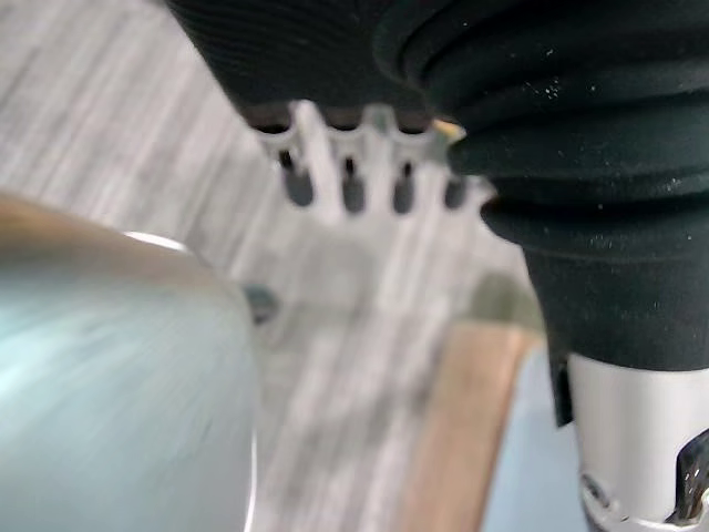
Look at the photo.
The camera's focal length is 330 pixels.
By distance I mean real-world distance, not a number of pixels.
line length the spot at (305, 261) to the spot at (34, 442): 47.3 centimetres
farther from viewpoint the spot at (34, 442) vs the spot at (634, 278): the spot at (34, 442)
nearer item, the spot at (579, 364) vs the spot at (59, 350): the spot at (579, 364)
